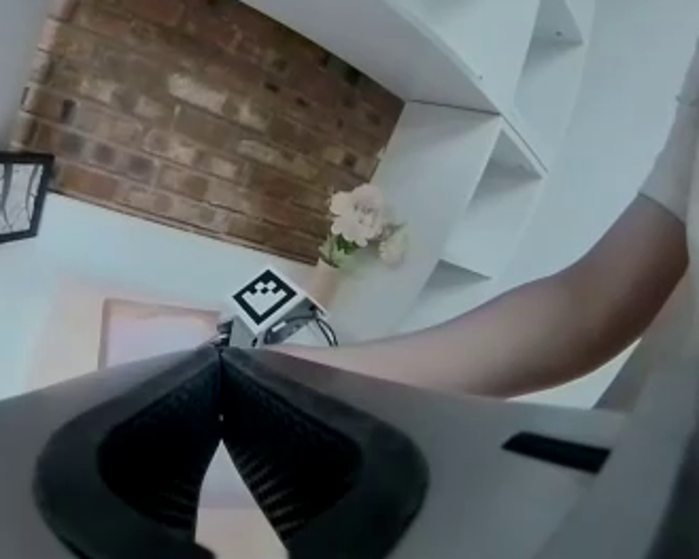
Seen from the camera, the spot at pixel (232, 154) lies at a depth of 23 in.
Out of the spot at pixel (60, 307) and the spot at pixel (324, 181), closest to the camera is the spot at pixel (60, 307).
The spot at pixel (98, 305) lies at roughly 11 in from the camera.
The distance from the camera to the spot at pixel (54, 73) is 12 in.
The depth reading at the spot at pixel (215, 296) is 25 in.
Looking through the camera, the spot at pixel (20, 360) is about 9 in away.
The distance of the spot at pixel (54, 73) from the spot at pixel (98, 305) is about 17 in.
